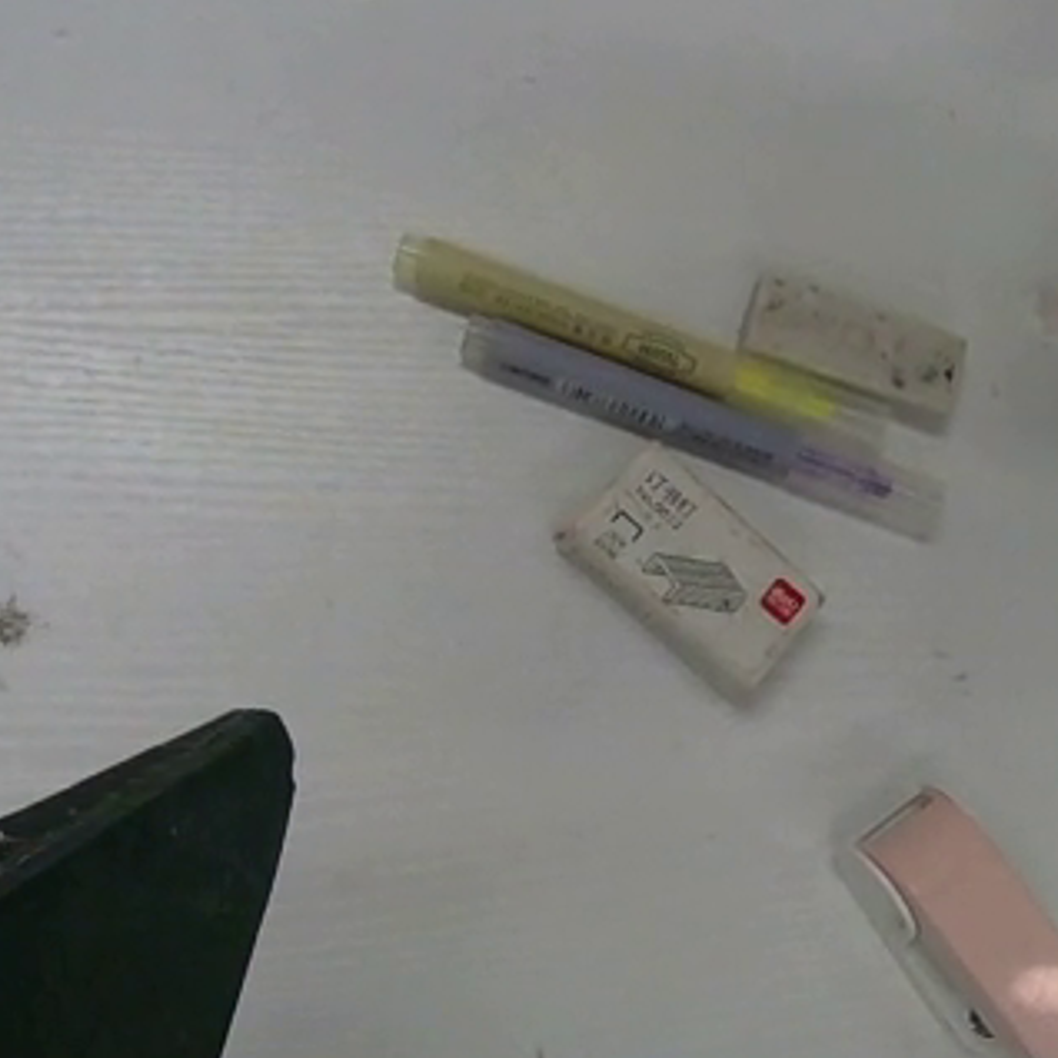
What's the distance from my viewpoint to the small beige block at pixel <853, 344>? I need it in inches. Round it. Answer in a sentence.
In this image, the depth of the small beige block at pixel <853, 344> is roughly 12 inches.
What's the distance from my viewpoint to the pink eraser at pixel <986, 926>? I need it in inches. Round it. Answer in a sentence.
In this image, the depth of the pink eraser at pixel <986, 926> is roughly 11 inches.
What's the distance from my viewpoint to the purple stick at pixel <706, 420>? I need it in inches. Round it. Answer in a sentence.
In this image, the depth of the purple stick at pixel <706, 420> is roughly 12 inches.
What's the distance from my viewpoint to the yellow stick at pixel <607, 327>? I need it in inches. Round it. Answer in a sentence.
In this image, the depth of the yellow stick at pixel <607, 327> is roughly 12 inches.
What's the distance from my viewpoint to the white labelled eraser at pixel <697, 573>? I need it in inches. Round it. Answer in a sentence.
In this image, the depth of the white labelled eraser at pixel <697, 573> is roughly 11 inches.
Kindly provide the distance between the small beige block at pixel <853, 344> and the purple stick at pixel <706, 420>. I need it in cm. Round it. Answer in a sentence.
The small beige block at pixel <853, 344> and the purple stick at pixel <706, 420> are 4 centimeters apart.
